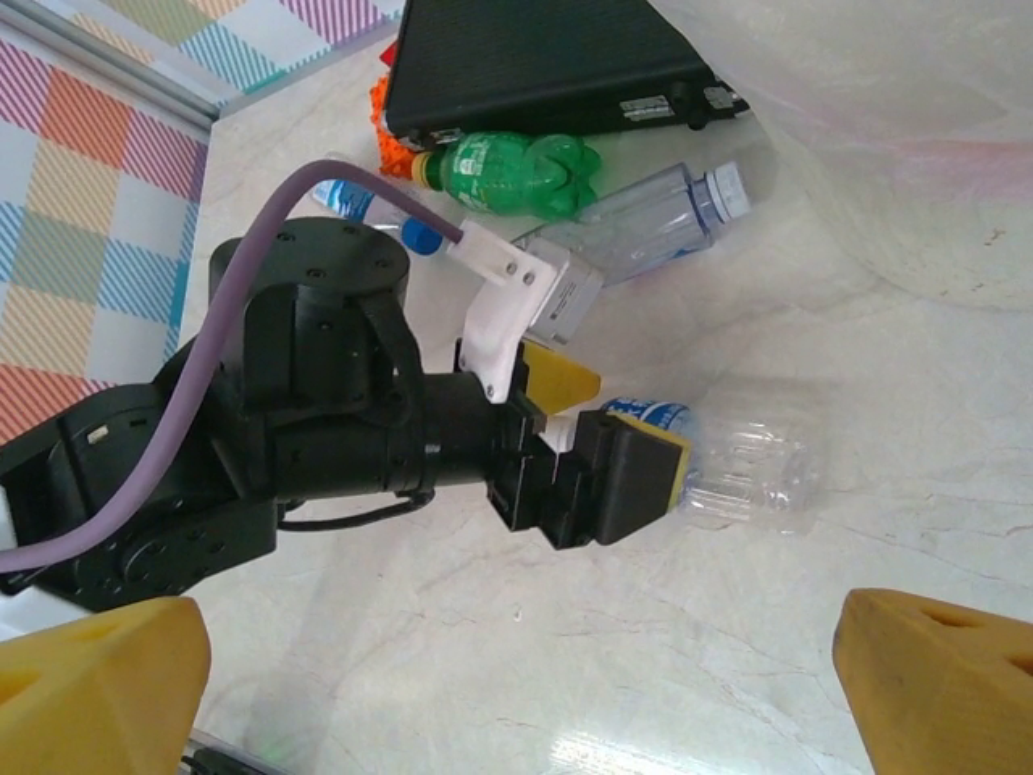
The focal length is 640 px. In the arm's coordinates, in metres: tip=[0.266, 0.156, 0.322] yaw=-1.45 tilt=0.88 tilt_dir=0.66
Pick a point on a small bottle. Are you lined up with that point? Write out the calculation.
Small bottle: at (669, 217)
Where the gripper would land if lowered straight down: (820, 575)
Gap right in the image ≈ -0.050 m
Gap up in the image ≈ 0.210 m
Image right, in the arm's axes = (cos(yaw), sin(yaw)) = (cos(-1.45), sin(-1.45)) = (0.121, -0.993)
Image up, in the arm's axes = (-sin(yaw), cos(yaw)) = (0.993, 0.121)
Move = gap right × image right + gap up × image up = -0.050 × (0.121, -0.993) + 0.210 × (0.993, 0.121) = (0.202, 0.075) m
New position = tip + move = (0.266, 0.156) + (0.202, 0.075) = (0.468, 0.231) m
Distance to move = √(0.202² + 0.075²) = 0.215 m
Lined up (within 0.02 m)? 0.215 ≥ 0.02, so no
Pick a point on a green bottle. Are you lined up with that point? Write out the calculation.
Green bottle: at (504, 173)
Where the gripper would land if lowered straight down: (820, 575)
Gap right in the image ≈ -0.162 m
Gap up in the image ≈ 0.276 m
Image right, in the arm's axes = (cos(yaw), sin(yaw)) = (cos(-1.45), sin(-1.45)) = (0.121, -0.993)
Image up, in the arm's axes = (-sin(yaw), cos(yaw)) = (0.993, 0.121)
Move = gap right × image right + gap up × image up = -0.162 × (0.121, -0.993) + 0.276 × (0.993, 0.121) = (0.254, 0.194) m
New position = tip + move = (0.266, 0.156) + (0.254, 0.194) = (0.520, 0.350) m
Distance to move = √(0.254² + 0.194²) = 0.320 m
Lined up (within 0.02 m)? 0.320 ≥ 0.02, so no
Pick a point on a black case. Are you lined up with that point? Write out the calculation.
Black case: at (518, 65)
Where the gripper would land if lowered straight down: (820, 575)
Gap right in the image ≈ -0.140 m
Gap up in the image ≈ 0.348 m
Image right, in the arm's axes = (cos(yaw), sin(yaw)) = (cos(-1.45), sin(-1.45)) = (0.121, -0.993)
Image up, in the arm's axes = (-sin(yaw), cos(yaw)) = (0.993, 0.121)
Move = gap right × image right + gap up × image up = -0.140 × (0.121, -0.993) + 0.348 × (0.993, 0.121) = (0.329, 0.181) m
New position = tip + move = (0.266, 0.156) + (0.329, 0.181) = (0.595, 0.337) m
Distance to move = √(0.329² + 0.181²) = 0.376 m
Lined up (within 0.02 m)? 0.376 ≥ 0.02, so no
